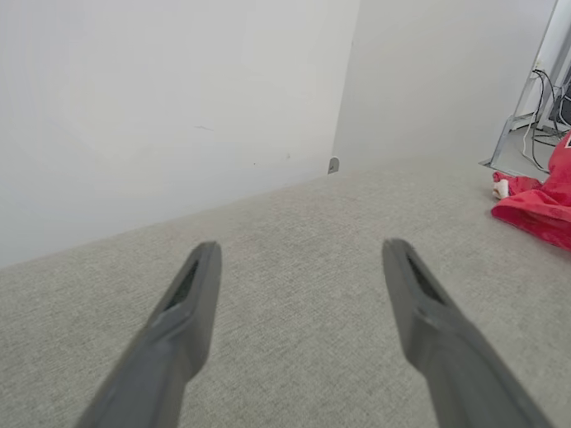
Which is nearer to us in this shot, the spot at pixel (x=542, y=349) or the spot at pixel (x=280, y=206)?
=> the spot at pixel (x=542, y=349)
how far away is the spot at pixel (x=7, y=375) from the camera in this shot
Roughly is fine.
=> approx. 198mm
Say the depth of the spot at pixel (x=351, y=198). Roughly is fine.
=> approx. 369mm
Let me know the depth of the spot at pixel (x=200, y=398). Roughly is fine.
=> approx. 192mm
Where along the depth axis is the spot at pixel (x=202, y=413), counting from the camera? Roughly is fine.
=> approx. 186mm
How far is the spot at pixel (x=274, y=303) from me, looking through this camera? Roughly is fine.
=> approx. 246mm
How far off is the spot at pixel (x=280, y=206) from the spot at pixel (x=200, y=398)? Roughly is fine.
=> approx. 184mm
